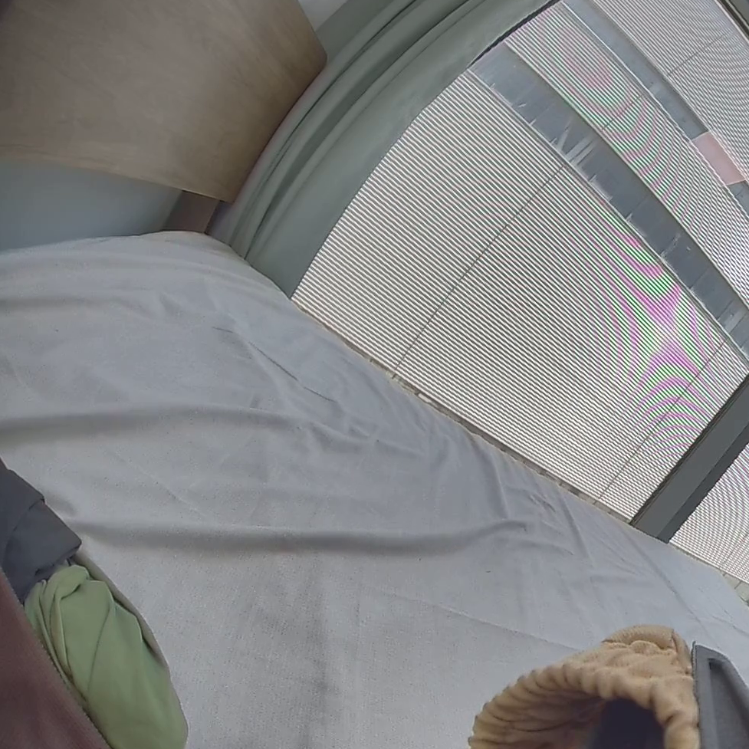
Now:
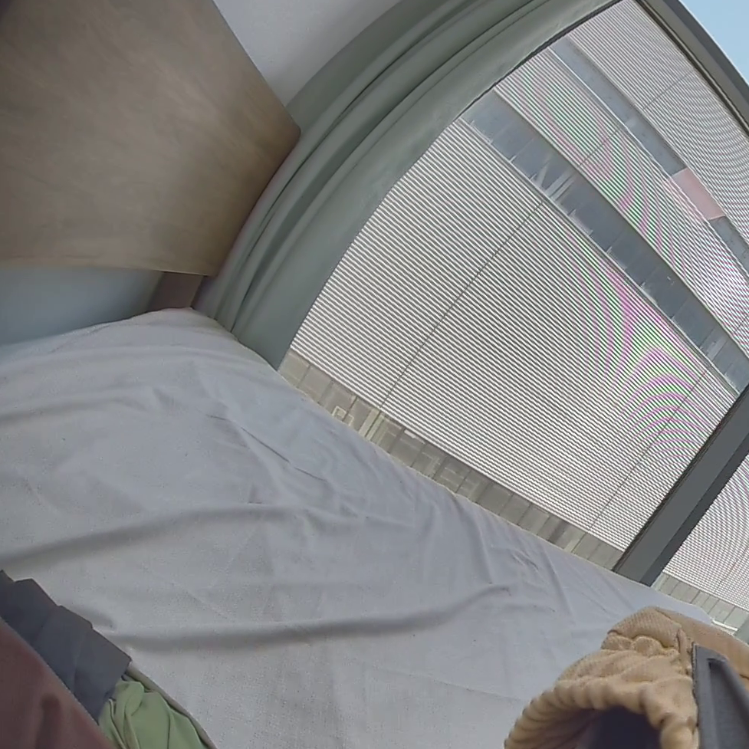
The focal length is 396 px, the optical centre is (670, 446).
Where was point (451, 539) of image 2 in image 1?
[466, 472]
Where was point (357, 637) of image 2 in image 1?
[355, 554]
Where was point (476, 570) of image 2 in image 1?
[491, 505]
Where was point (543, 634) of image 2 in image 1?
[560, 574]
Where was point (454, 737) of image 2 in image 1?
[458, 672]
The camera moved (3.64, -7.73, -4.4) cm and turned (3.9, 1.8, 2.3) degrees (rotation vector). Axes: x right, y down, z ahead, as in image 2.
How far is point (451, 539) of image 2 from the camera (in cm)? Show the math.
Match in image 1: (466, 472)
Lens distortion: too large to triangulate
Depth by eye ≈ 75.7 cm
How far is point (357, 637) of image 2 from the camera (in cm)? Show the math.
Match in image 1: (355, 554)
Lens distortion: too large to triangulate
Depth by eye ≈ 36.3 cm
